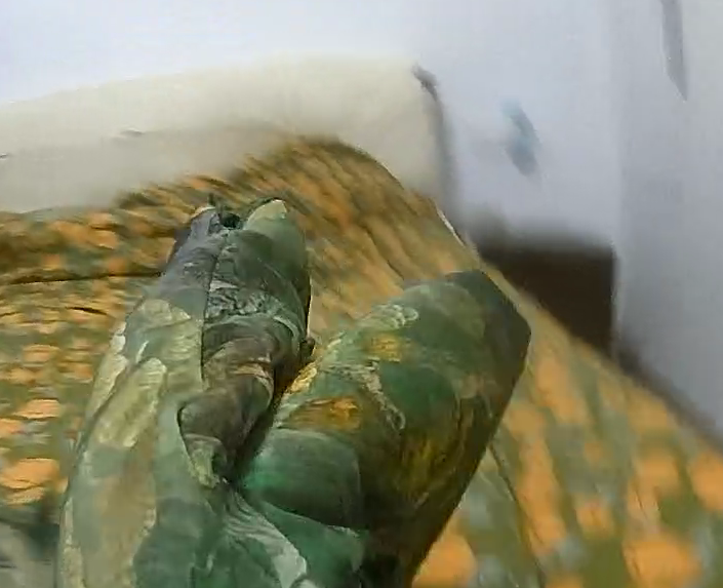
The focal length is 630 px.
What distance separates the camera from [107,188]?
1.638m

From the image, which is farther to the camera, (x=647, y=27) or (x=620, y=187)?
(x=620, y=187)

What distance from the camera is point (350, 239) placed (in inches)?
56.73

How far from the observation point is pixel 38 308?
1052 mm

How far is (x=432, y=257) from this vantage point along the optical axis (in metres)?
1.282

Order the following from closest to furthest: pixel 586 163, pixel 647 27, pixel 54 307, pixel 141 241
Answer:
pixel 54 307
pixel 141 241
pixel 647 27
pixel 586 163

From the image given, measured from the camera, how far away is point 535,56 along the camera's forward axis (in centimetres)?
188.6

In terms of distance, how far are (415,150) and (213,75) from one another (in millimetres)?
601

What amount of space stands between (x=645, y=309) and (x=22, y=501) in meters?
1.862

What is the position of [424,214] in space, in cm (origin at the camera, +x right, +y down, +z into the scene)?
(15.5, -19.4, 153.2)

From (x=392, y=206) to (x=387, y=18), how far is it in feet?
2.301

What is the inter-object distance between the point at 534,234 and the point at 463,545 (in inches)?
59.12

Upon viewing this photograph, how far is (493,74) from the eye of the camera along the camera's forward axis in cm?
188.8

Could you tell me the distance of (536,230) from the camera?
1849mm

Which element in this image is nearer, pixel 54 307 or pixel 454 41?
pixel 54 307

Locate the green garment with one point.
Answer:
(207, 558)

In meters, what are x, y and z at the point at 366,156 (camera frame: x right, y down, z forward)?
(0.024, -0.363, 1.647)

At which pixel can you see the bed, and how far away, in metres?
(720, 558), 0.328 metres

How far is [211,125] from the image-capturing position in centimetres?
168.4
